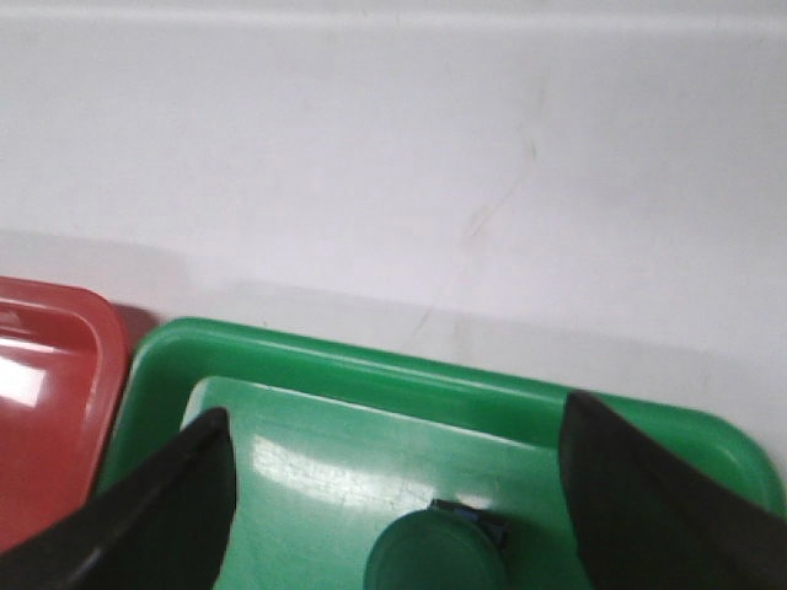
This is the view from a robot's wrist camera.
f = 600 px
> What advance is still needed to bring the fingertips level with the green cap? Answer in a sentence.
In the gripper's forward direction, the gap from the tips to the green cap measures 26 mm.
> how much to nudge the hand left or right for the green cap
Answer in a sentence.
The lateral move that lines the hand up with the green cap is 8 mm right.
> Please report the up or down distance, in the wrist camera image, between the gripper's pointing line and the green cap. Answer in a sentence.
In the gripper frame, the vertical correction needed to align with the green cap is 50 mm down.
